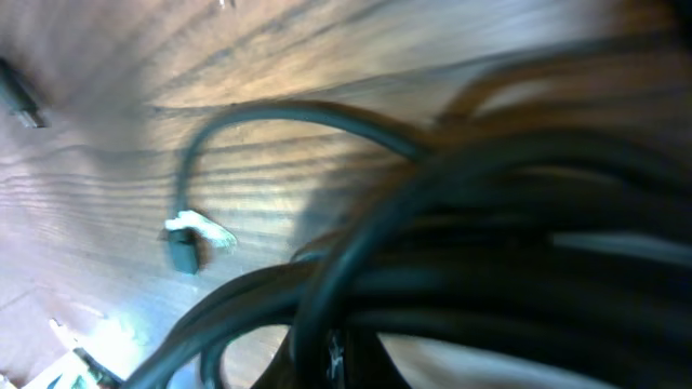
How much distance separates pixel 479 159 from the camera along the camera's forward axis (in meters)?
0.061

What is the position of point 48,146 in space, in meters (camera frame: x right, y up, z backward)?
(-0.142, 0.022, -0.167)

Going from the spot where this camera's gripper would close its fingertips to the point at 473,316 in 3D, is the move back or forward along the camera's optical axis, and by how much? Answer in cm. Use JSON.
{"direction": "back", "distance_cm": 2.1}

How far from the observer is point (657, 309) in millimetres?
60

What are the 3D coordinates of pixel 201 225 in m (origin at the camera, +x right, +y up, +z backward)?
(-0.052, -0.012, -0.129)

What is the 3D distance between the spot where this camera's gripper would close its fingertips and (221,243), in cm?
5.9

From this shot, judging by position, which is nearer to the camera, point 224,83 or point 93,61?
point 224,83

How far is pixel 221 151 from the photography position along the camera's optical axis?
0.326ft

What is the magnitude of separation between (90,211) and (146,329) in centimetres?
12.4

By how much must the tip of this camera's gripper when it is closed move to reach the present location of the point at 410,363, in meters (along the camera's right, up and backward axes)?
(0.021, -0.018, -0.014)

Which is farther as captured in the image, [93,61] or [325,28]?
[93,61]

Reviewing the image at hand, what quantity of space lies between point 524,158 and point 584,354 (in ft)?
0.142

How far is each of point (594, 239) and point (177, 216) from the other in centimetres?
13.1

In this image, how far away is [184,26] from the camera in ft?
0.264

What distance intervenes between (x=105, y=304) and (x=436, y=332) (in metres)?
0.318

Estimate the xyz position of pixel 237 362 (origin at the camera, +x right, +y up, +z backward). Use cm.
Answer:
(-5.8, -9.3, -19.1)

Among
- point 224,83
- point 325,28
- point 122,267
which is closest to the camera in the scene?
point 325,28

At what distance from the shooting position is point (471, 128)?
60mm

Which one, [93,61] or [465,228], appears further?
[93,61]

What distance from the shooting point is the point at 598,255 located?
0.201ft

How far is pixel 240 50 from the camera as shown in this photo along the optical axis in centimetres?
7.6

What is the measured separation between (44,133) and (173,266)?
8.7 cm

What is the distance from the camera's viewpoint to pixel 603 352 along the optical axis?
0.220ft

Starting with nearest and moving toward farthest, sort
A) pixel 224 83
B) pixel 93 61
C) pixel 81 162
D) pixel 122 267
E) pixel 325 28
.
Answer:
pixel 325 28 < pixel 224 83 < pixel 93 61 < pixel 81 162 < pixel 122 267

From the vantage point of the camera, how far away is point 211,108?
3.59 inches

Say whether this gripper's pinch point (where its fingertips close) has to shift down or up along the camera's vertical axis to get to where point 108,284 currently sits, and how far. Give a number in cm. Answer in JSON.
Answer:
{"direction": "down", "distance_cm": 3.3}

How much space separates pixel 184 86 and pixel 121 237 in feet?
0.419
